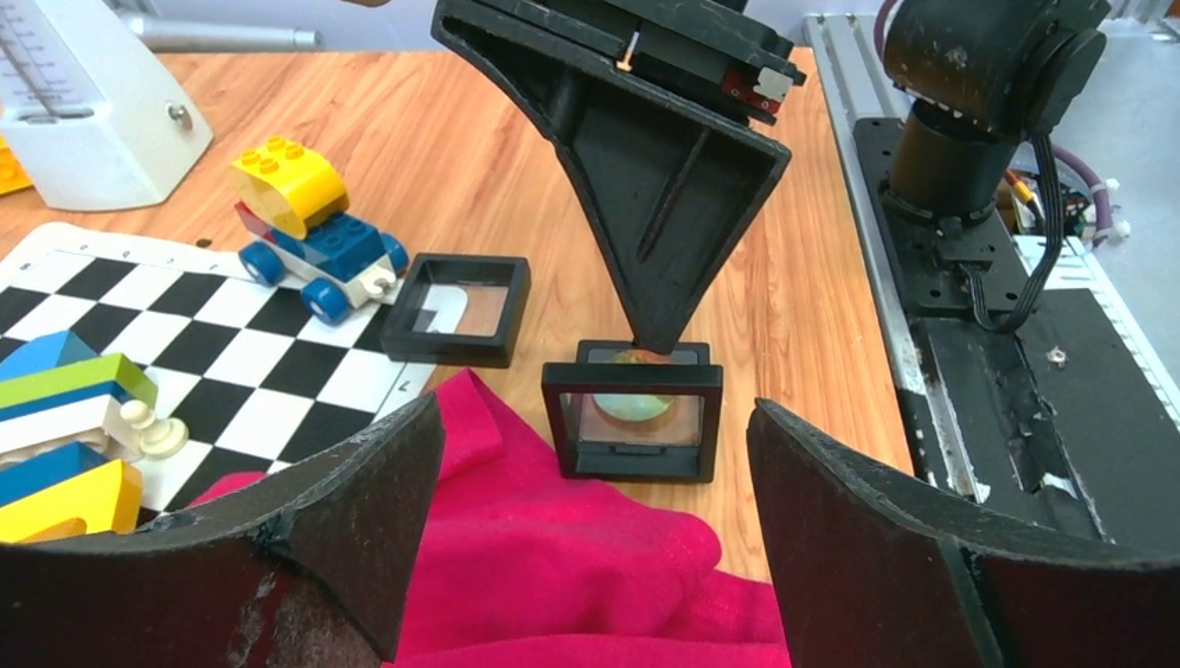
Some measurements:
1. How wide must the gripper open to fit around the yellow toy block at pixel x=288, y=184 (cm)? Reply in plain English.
Something like 5.1 cm.
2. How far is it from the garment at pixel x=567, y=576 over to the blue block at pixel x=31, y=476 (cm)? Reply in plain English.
About 24.4 cm apart.
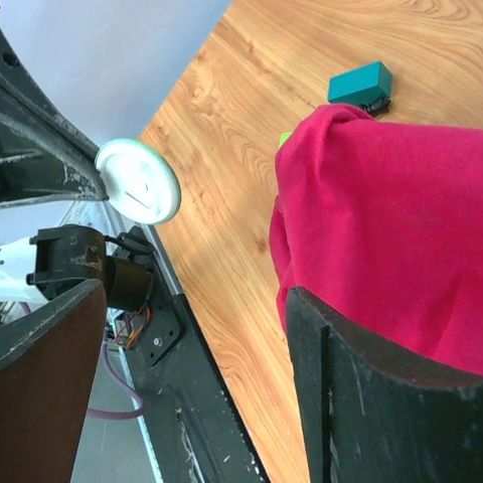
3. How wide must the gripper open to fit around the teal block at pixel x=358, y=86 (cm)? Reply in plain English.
Something like 3.2 cm.
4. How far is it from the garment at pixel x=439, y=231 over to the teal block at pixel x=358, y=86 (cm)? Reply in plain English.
About 18.2 cm apart.
